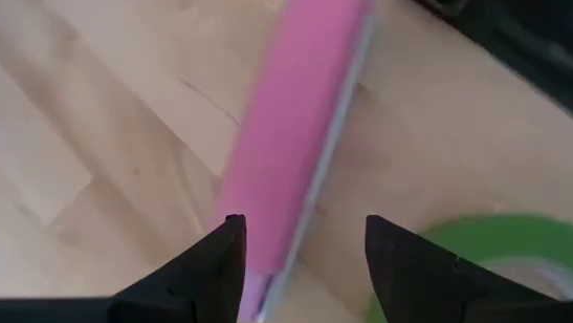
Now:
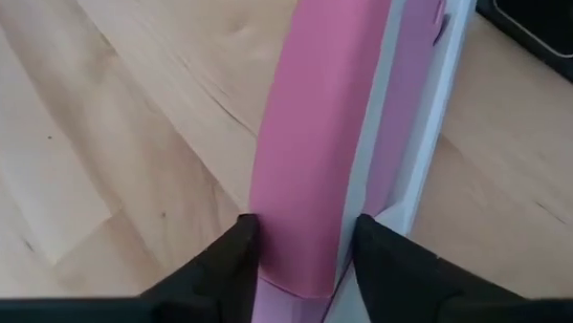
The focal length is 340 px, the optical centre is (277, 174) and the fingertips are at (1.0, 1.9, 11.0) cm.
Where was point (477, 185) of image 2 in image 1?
[392, 123]
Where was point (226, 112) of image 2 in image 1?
[182, 80]
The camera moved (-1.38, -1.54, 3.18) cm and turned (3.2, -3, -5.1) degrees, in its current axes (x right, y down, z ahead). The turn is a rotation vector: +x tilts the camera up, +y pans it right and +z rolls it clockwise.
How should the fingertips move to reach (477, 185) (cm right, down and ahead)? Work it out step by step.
Match in image 1: (392, 123)
Lens distortion: small
Without the rotation = (392, 123) rotated by (-3.2, 3, 5.1) degrees = (415, 153)
Shift in x = 415 - 477 = -62 px
Pixels from centre = 415 - 277 = 138 px
Depth = (focal length × move right - pixels from centre × move ahead) / shift = (340 × (-1.38) - 138 × 3.18) / (-62) = (-469.2 - 438.84) / (-62) = -908.04 / (-62) = 14.6 cm
Right of the camera = (x - centre x) × depth / focal length = (477 - 277) × 14.6 / 340 = 8.6 cm
Down from the camera = (y - centre y) × depth / focal length = (185 - 174) × 14.6 / 340 = 0.5 cm
From the fingertips = (right, down, depth) - fingertips = (8.6, 0.5, 14.6) - (1.0, 1.9, 11.0) = (7.6, -1.4, 3.6) cm
Would closing now pinch that exact spot? no
